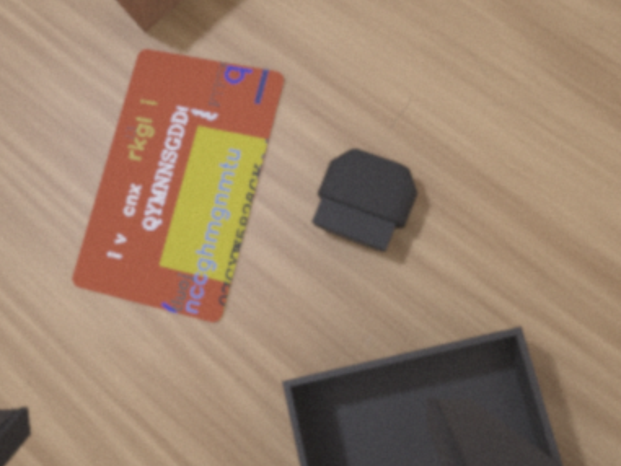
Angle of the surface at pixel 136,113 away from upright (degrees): 90
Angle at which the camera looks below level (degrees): 77
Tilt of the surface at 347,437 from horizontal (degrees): 0
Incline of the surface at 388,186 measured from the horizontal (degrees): 1
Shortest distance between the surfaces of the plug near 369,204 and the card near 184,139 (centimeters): 2
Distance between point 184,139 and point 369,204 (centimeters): 7
